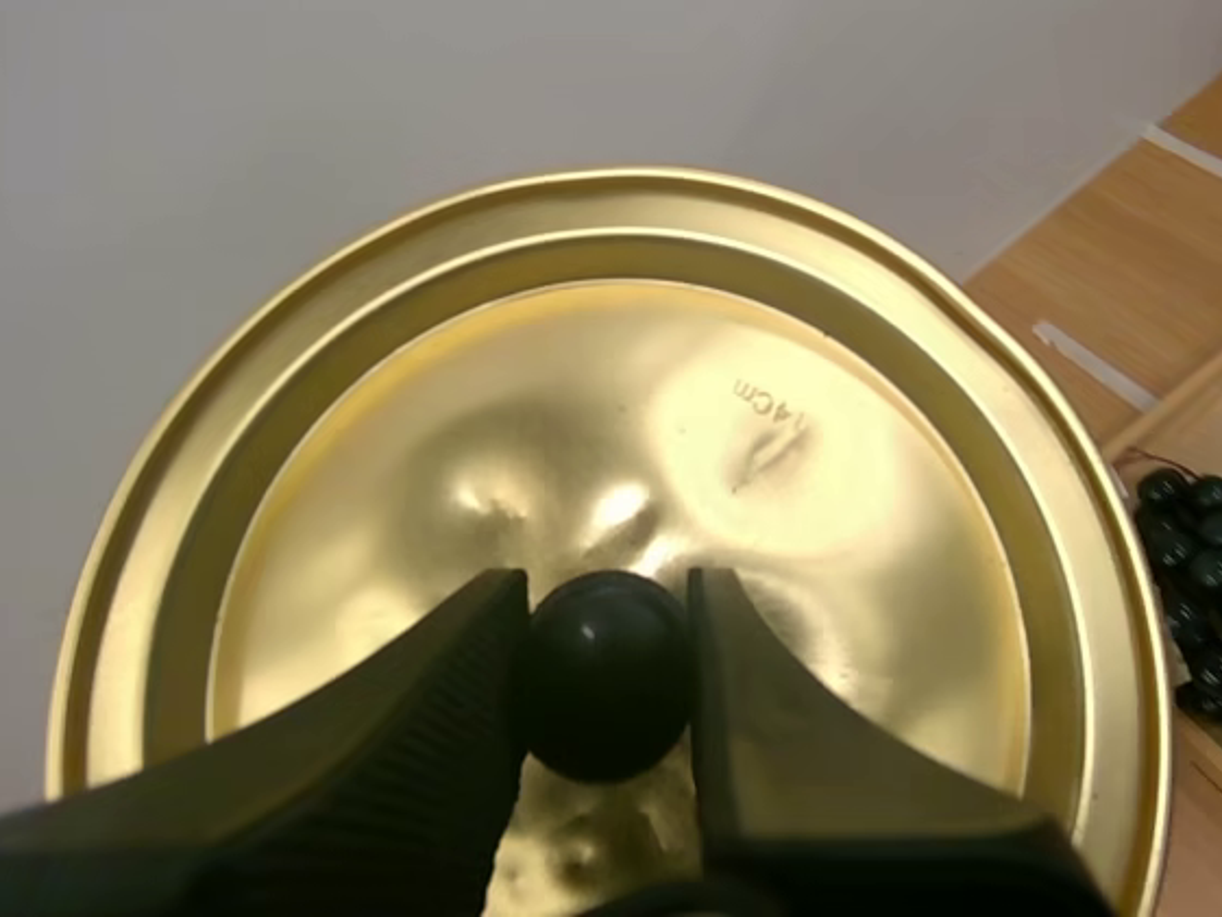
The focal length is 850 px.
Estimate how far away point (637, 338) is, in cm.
15.4
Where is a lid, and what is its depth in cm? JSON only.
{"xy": [656, 373], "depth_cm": 15.2}
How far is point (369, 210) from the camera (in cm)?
28.5
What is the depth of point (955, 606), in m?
0.140
